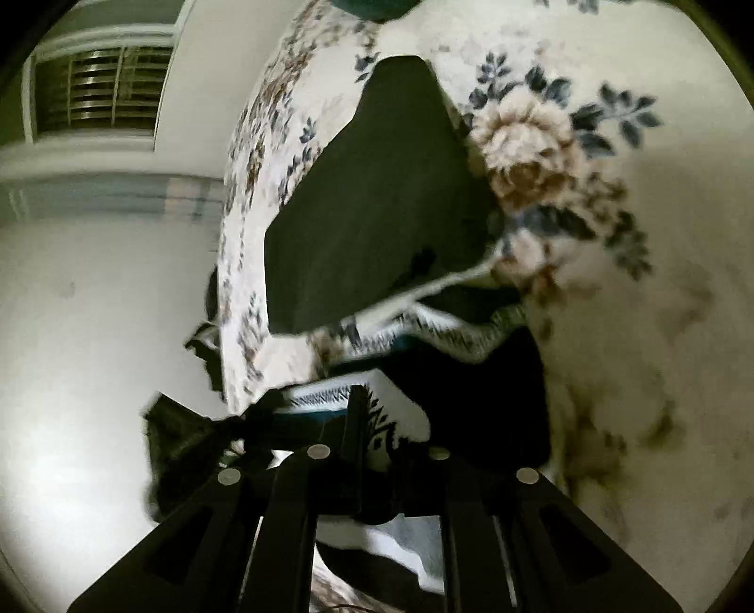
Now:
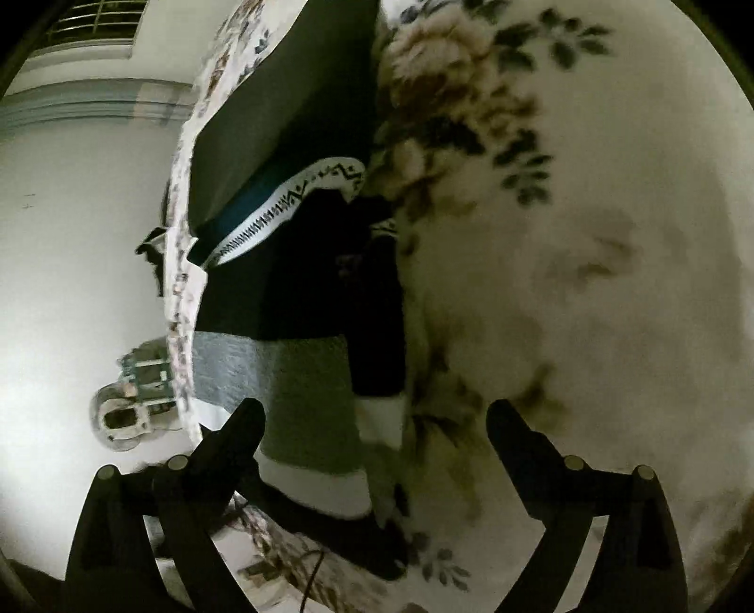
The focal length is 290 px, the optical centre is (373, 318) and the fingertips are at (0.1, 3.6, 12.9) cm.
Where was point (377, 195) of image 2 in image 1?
[505, 285]
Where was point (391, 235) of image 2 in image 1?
[525, 324]
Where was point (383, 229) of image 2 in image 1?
[518, 318]
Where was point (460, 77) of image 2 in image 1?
[554, 165]
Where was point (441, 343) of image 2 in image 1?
[586, 408]
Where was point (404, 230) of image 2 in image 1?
[537, 315]
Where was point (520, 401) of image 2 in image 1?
[654, 435]
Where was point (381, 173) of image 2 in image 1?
[502, 265]
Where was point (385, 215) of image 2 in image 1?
[515, 301]
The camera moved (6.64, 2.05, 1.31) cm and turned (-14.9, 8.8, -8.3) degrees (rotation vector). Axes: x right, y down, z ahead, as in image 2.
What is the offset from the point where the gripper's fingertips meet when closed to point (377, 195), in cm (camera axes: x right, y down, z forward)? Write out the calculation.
Match in image 1: (505, 285)
Lens distortion: too large to triangulate
Estimated depth ~ 18.0 cm
Right of the camera ~ 0.3 cm
Down from the camera ~ -8.2 cm
Offset = (right, down, depth) - fingertips = (0.3, -8.2, 18.0) - (0.1, 3.6, 12.9) = (0.2, -11.8, 5.1) cm
Between the fingers? no
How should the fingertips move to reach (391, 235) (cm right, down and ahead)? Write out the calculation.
Match in image 1: (525, 324)
Lens distortion: too large to triangulate
Estimated depth ~ 17.4 cm
Right of the camera = (x - centre x) * depth / focal length = (391 - 373) * 17.4 / 290 = 1.1 cm
Down from the camera = (y - centre y) * depth / focal length = (235 - 318) * 17.4 / 290 = -5.0 cm
Offset = (right, down, depth) - fingertips = (1.1, -5.0, 17.4) - (0.1, 3.6, 12.9) = (1.0, -8.6, 4.5) cm
Between the fingers? no
